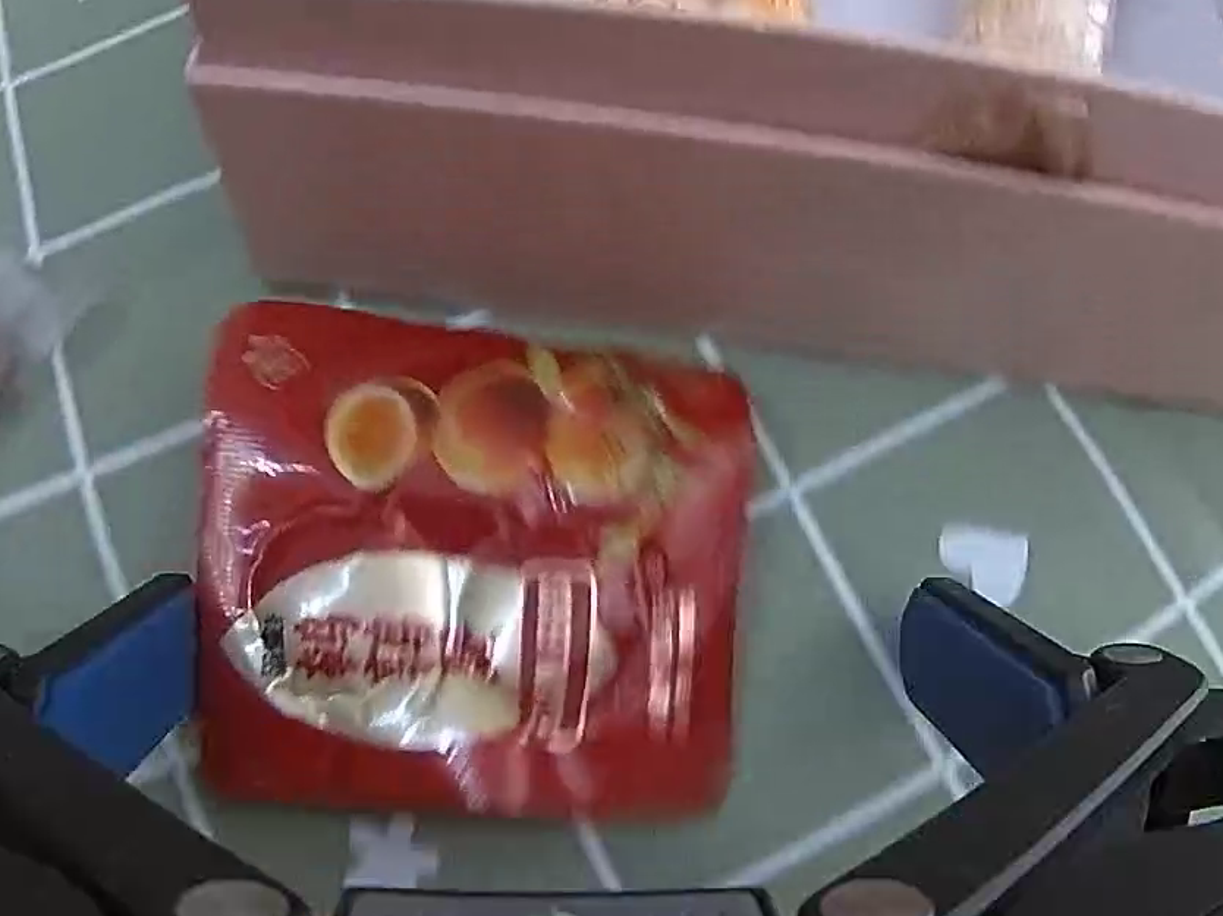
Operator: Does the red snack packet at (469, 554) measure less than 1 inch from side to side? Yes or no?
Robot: No
